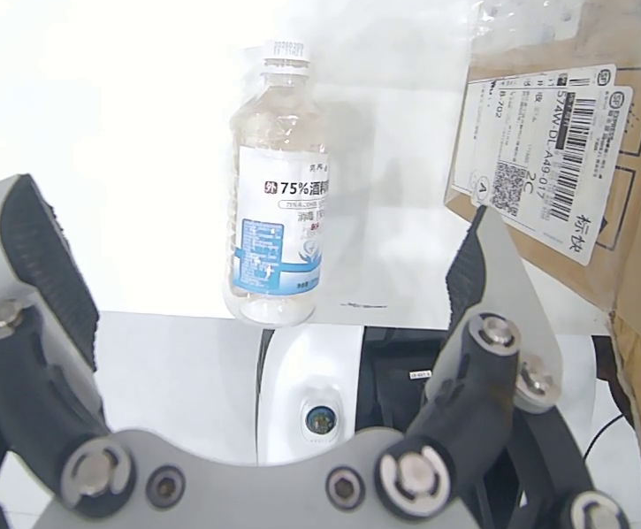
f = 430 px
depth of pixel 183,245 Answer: 31.6 centimetres
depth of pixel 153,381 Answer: 107.9 centimetres
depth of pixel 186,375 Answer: 108.8 centimetres
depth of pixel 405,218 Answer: 33.3 centimetres
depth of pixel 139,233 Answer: 30.7 centimetres
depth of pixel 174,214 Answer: 30.5 centimetres
